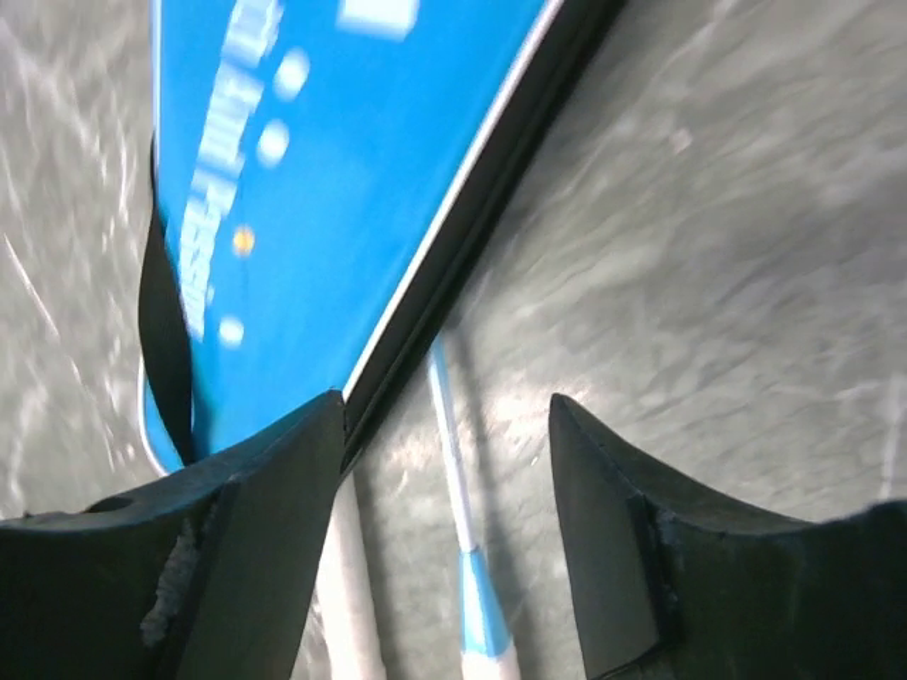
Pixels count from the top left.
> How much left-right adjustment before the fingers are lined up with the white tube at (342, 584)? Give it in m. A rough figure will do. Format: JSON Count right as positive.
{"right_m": -0.06}
